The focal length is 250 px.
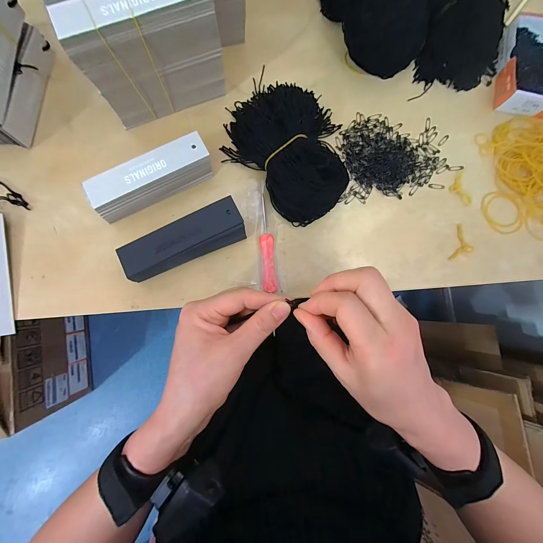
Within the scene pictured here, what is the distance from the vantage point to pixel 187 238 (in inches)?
9.84

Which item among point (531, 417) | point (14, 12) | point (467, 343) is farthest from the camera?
point (467, 343)

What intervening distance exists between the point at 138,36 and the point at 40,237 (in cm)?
22.3

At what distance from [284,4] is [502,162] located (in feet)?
1.134

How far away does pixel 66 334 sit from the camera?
85.6 cm

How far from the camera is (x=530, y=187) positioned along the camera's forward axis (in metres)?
0.295

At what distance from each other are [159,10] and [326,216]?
0.755ft

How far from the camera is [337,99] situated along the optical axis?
0.311 metres

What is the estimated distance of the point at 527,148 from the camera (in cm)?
29.6

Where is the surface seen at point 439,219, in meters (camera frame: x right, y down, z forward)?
(0.199, -0.061, 0.294)

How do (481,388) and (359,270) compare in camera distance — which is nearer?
(359,270)

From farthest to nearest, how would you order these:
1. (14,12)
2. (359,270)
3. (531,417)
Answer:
(531,417)
(14,12)
(359,270)

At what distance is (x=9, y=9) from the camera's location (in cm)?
24.7

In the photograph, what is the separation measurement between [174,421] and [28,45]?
0.414 m

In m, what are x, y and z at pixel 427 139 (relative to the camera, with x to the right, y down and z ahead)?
(0.195, -0.164, 0.309)

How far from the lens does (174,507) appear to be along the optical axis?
0.646 ft

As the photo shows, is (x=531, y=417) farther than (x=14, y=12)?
Yes

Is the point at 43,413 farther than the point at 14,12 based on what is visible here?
Yes

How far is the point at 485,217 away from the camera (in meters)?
0.296

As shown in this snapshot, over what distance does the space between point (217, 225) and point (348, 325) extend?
16.3 cm

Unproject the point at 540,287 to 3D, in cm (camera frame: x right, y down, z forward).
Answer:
(71.1, 4.2, 65.4)

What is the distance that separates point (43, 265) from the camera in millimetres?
269

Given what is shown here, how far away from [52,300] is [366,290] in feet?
1.023
